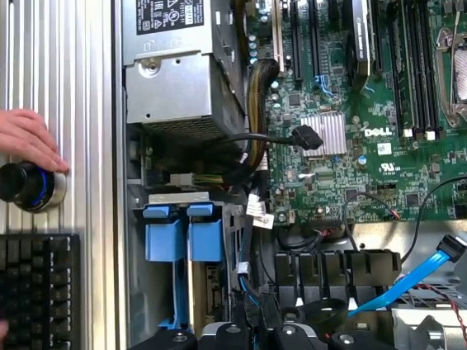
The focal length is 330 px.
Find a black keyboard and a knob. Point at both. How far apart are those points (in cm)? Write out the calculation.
Black keyboard: at (28, 272), depth ≈ 39.0 cm
Knob: at (23, 184), depth ≈ 38.7 cm
Difference in the image plane ≈ 10.7 cm
Depth difference = 39.0 - 38.7 = 0.3 cm
Total distance = √(difference in the image plane² + depth difference²) = √(10.7² + 0.3²) = 10.7 cm
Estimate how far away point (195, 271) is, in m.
0.230
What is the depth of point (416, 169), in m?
0.328
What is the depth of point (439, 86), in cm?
32.8
